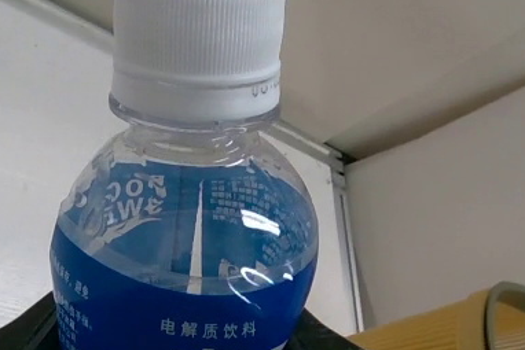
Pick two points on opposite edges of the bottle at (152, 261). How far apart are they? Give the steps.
Physical size: about 4.9 cm
Opposite edges: (51, 261), (315, 261)
Apparent size = 315 - 51 = 264 px
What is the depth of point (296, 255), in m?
0.098
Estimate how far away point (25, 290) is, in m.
0.489
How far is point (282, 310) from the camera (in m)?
0.095
